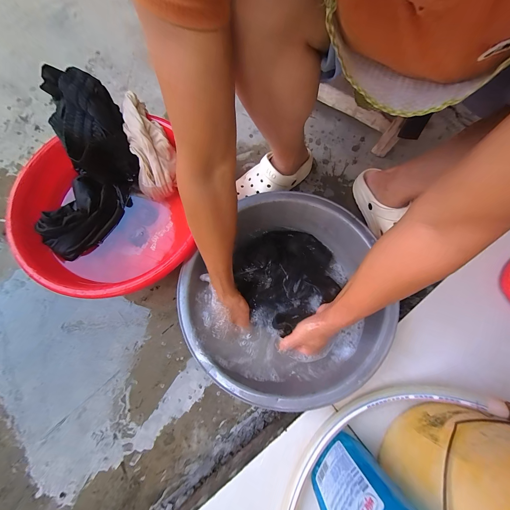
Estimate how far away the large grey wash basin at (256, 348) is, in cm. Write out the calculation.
Endpoints: (177, 303), (398, 303)
Actual size: about 42.3 cm
Size in pixels = 398 - 177 = 221 px
Focal length: about 230 px
Distance = focal length * actual size / size in pixels = 230 * 42.3 / 221 = 44.0 cm
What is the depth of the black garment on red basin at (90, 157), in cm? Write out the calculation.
Endpoints: (78, 68), (72, 260)
Actual size: about 37.2 cm
Size in pixels = sqrt((78 - 72)^2 + (260 - 68)^2) = 192 px
Distance = focal length * actual size / size in pixels = 230 * 37.2 / 192 = 44.6 cm
